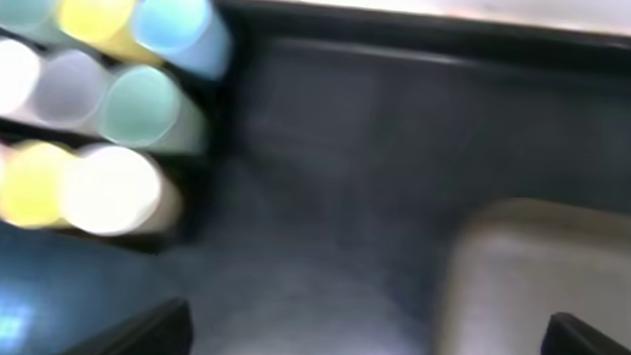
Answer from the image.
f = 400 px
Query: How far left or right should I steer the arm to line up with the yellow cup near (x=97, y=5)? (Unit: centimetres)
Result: left 26.4 centimetres
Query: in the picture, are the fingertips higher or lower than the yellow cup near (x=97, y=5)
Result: lower
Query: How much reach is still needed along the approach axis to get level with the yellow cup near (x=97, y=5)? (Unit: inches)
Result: roughly 13.2 inches
